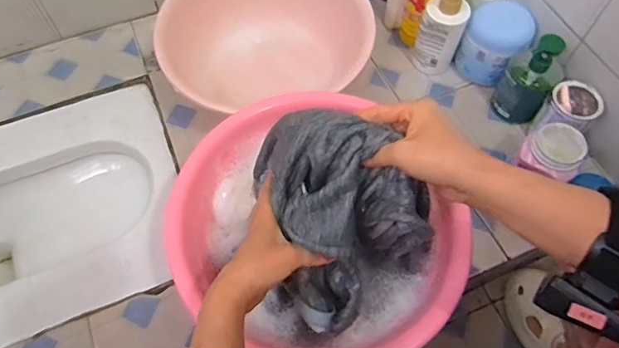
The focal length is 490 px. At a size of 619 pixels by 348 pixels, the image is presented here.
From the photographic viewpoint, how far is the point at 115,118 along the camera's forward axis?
0.862 metres

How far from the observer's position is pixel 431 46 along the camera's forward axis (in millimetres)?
843

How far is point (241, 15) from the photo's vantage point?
0.840 meters

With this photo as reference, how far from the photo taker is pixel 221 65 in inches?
33.81

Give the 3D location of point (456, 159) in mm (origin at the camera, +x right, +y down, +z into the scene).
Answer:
(124, -14, 430)

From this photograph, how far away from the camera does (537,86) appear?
0.782 metres

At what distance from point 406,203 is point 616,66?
1.525ft

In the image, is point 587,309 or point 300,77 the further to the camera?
point 300,77

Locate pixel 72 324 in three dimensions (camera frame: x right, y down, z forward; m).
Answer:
(-0.338, 0.211, 0.697)

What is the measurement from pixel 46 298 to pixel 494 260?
65.2cm

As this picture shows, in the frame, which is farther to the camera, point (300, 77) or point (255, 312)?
point (300, 77)

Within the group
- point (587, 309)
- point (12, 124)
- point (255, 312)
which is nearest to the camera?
point (587, 309)

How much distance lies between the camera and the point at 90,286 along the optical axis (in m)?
0.721

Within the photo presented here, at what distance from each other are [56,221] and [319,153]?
593 mm

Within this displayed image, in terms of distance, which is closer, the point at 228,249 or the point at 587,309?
the point at 587,309

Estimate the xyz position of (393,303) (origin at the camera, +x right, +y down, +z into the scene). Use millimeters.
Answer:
(98, 152, 613)

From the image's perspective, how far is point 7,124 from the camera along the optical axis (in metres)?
0.842

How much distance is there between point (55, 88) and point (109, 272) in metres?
0.379

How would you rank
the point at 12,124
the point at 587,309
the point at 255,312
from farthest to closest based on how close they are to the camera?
the point at 12,124, the point at 255,312, the point at 587,309

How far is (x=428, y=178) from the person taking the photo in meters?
0.440

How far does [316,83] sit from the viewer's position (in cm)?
89.8

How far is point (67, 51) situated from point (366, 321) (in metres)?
0.740

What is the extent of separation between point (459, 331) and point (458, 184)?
18.58 inches
